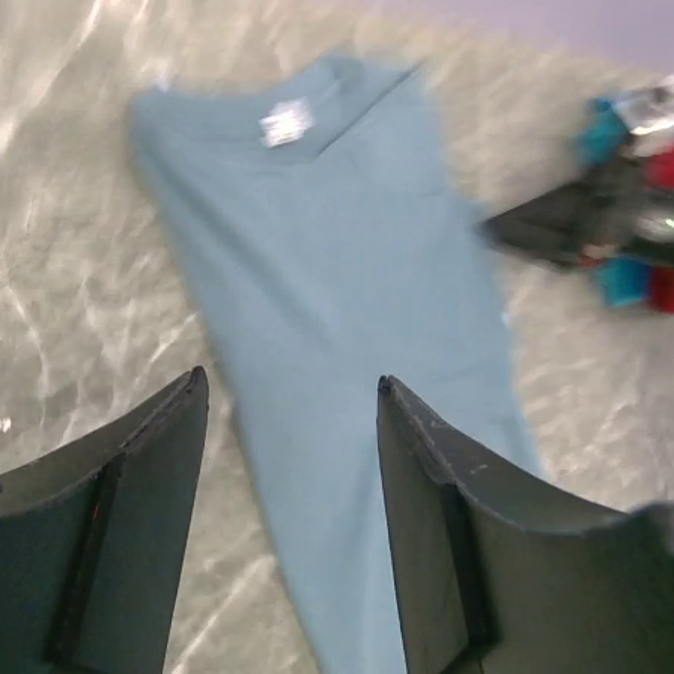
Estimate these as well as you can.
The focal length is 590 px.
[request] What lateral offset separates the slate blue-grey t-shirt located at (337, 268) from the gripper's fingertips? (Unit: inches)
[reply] 0.8in right
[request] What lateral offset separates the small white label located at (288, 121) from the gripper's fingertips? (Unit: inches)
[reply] 0.6in left
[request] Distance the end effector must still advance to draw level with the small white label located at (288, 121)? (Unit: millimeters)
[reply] 294mm
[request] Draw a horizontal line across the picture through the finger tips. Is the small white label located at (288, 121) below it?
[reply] no
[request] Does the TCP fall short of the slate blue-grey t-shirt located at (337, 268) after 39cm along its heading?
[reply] no
